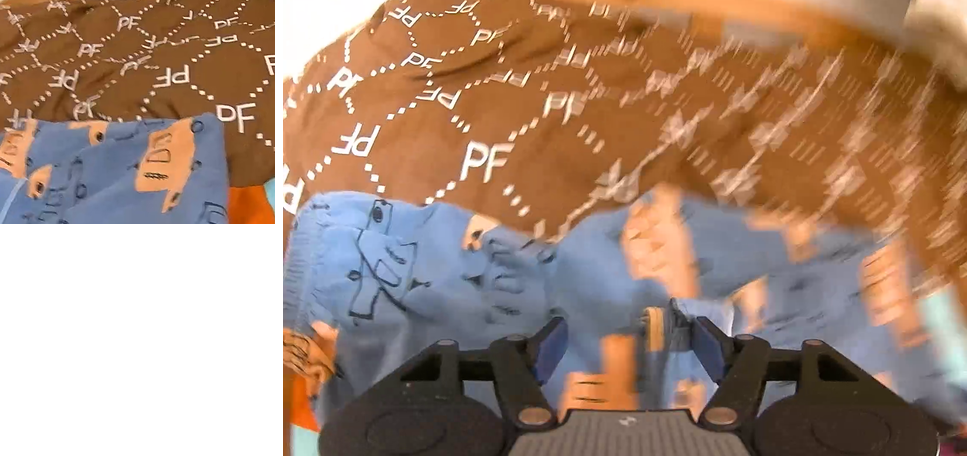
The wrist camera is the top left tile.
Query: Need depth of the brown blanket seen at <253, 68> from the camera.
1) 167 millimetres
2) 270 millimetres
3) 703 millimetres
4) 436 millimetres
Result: 2) 270 millimetres
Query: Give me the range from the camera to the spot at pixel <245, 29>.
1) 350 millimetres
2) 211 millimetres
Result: 1) 350 millimetres
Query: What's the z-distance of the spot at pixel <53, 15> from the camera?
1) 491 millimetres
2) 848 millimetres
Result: 1) 491 millimetres
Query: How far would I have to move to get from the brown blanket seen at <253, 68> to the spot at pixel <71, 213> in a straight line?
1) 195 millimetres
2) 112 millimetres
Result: 1) 195 millimetres
